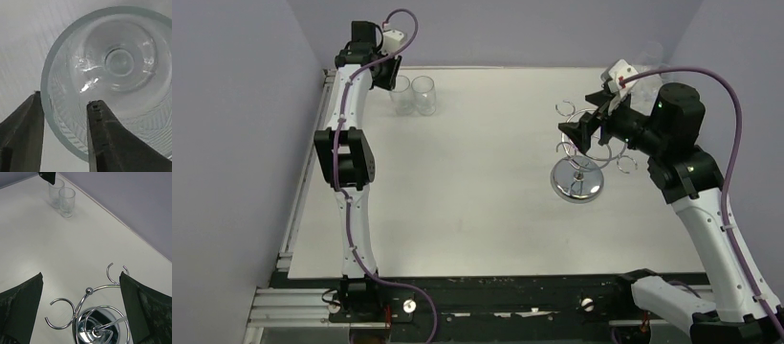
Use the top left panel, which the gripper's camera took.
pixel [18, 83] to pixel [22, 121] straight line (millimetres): 151
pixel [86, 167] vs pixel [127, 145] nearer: pixel [127, 145]
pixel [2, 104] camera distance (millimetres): 264
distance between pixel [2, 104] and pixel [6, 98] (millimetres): 6
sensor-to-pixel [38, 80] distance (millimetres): 257
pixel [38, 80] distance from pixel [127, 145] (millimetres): 171
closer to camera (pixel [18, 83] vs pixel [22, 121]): pixel [22, 121]
